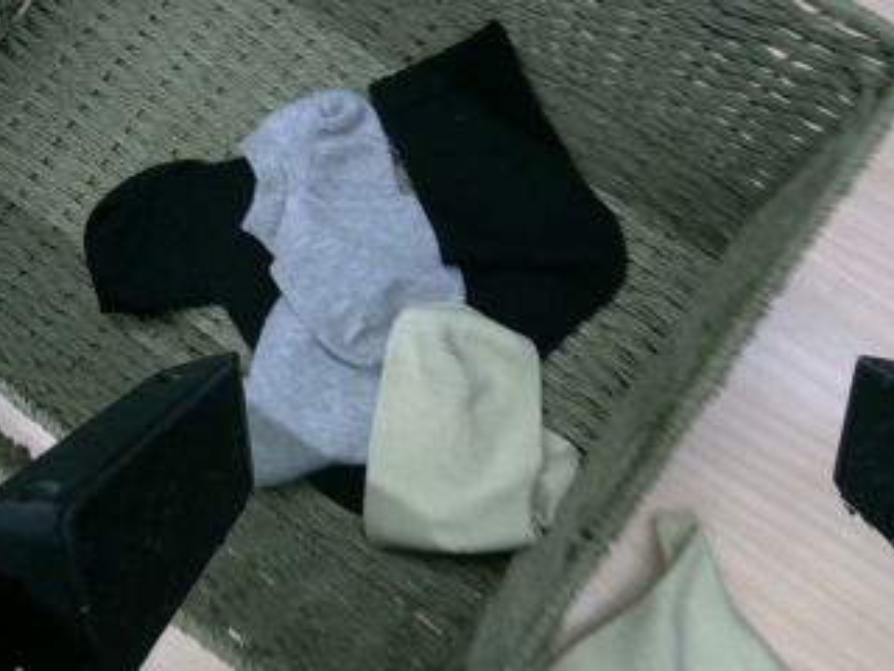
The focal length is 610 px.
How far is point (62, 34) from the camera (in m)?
0.323
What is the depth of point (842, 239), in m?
0.290
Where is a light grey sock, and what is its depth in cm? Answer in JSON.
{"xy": [347, 233], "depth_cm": 27.8}
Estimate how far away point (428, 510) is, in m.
0.259
